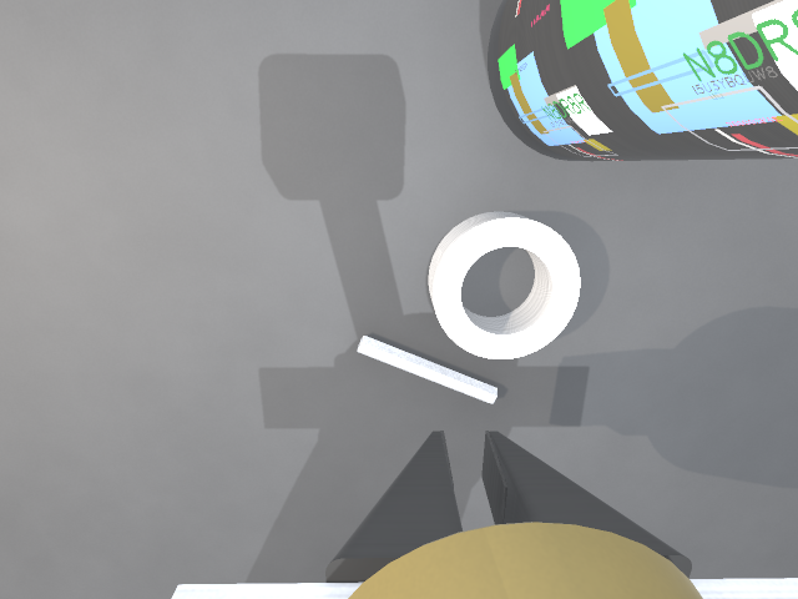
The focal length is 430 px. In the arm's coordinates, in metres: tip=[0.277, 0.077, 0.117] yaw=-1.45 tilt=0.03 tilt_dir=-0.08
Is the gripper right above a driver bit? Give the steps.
Driver bit: at (427, 370)
Spot straight below the gripper: (440, 367)
Gap right in the picture ≈ -0.006 m
Gap up in the picture ≈ 0.001 m
Picture right, in the arm's axes = (cos(yaw), sin(yaw)) = (cos(-1.45), sin(-1.45)) = (0.121, -0.993)
Picture up, in the arm's axes = (-sin(yaw), cos(yaw)) = (0.993, 0.121)
Move = gap right × picture right + gap up × picture up = -0.006 × (0.121, -0.993) + 0.001 × (0.993, 0.121) = (0.000, 0.006) m
Target = tip + move = (0.277, 0.077) + (0.000, 0.006) = (0.277, 0.083) m
Distance to move = √(0.000² + 0.006²) = 0.006 m
Lined up (within 0.02 m)? 0.006 < 0.02, so yes
